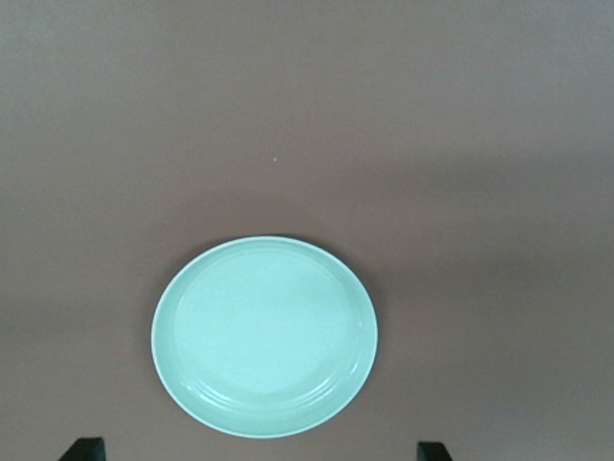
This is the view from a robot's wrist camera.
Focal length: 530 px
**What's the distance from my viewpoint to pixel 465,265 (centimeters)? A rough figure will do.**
48 centimeters

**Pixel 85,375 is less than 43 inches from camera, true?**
yes

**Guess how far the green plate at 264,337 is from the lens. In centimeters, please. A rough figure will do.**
48 centimeters

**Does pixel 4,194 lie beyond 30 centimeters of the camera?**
yes

